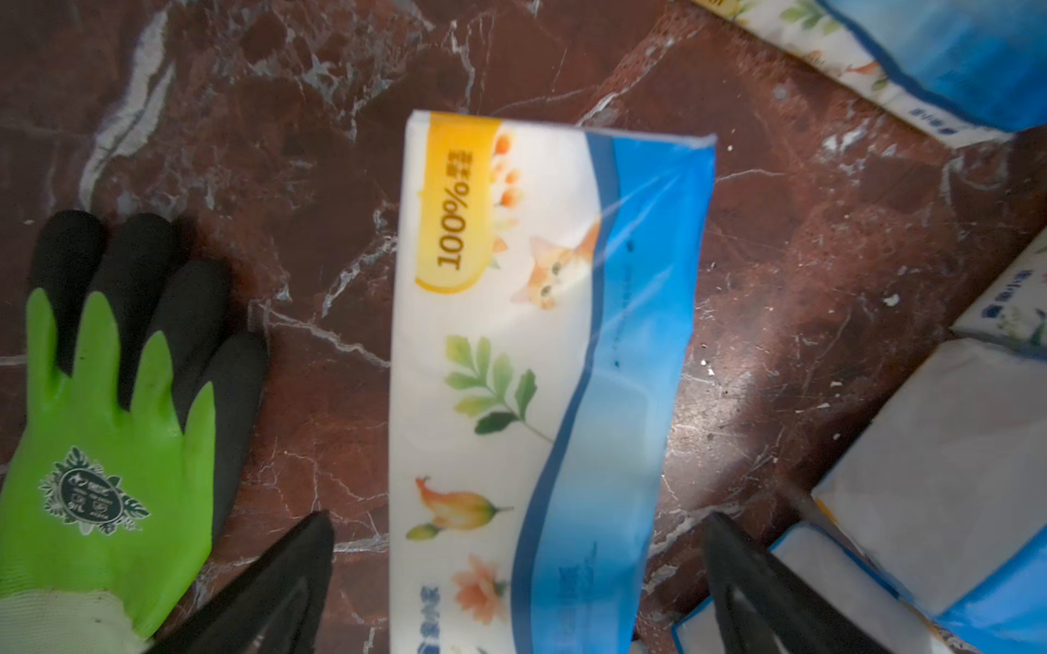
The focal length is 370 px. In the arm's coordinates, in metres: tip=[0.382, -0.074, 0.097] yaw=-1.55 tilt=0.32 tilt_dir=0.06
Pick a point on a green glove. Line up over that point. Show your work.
Green glove: pixel (102, 453)
Going straight down, the gripper lands at: (521, 532)
Offset right in the image: about -0.188 m
Offset up in the image: about -0.012 m, ignoring height (the point only appears above the landing spot because of the viewpoint)
Image right, in the arm's axes = (cos(yaw), sin(yaw)) = (cos(-1.55), sin(-1.55)) = (0.021, -1.000)
Image up, in the arm's axes = (-sin(yaw), cos(yaw)) = (1.000, 0.021)
Move = offset right * image right + offset up * image up = -0.188 * (0.021, -1.000) + (-0.012) * (1.000, 0.021) = (-0.016, 0.188) m
New position = tip + move = (0.382, -0.074) + (-0.016, 0.188) = (0.366, 0.114) m
Length of the move = sqrt((-0.016)^2 + 0.188^2) = 0.189 m
Lined up before moving (within 0.02 m)? 0.189 >= 0.02, so no
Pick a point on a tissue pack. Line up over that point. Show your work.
Tissue pack: pixel (538, 369)
Going straight down, the gripper lands at: (521, 532)
Offset right in the image: about 0.004 m
Offset up in the image: about 0.043 m
Image right, in the arm's axes = (cos(yaw), sin(yaw)) = (cos(-1.55), sin(-1.55)) = (0.021, -1.000)
Image up, in the arm's axes = (-sin(yaw), cos(yaw)) = (1.000, 0.021)
Move = offset right * image right + offset up * image up = 0.004 * (0.021, -1.000) + 0.043 * (1.000, 0.021) = (0.043, -0.003) m
New position = tip + move = (0.382, -0.074) + (0.043, -0.003) = (0.425, -0.077) m
Length of the move = sqrt(0.043^2 + (-0.003)^2) = 0.043 m
Lined up before moving (within 0.02 m)? 0.043 >= 0.02, so no
